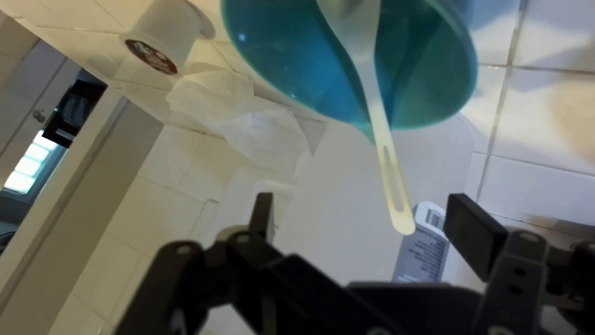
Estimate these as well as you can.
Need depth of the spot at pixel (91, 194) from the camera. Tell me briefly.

68.2 centimeters from the camera.

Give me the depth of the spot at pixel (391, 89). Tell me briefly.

Its depth is about 16.2 centimeters.

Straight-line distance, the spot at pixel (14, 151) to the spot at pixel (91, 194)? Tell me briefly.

Roughly 276.2 centimeters in a straight line.

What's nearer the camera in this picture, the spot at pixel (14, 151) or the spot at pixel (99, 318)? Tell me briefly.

The spot at pixel (99, 318) is closer.

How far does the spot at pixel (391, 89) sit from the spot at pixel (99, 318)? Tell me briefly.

About 60.4 centimeters, straight-line.

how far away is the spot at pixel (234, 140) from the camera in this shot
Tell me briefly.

I'd estimate 37.8 centimeters.

